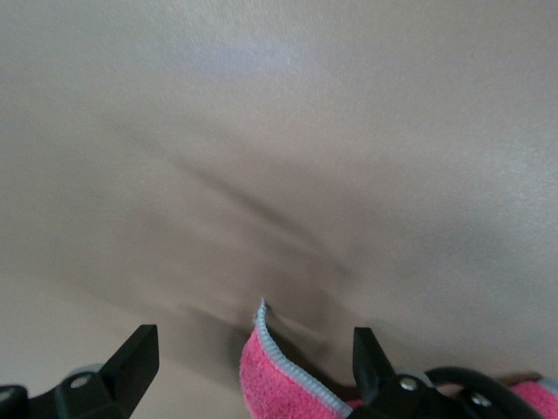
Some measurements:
- Would the gripper have to move left or right to meet the pink towel near (280,390)?
- Right
- Camera distance of the pink towel near (280,390)? Round it.
- 15 cm
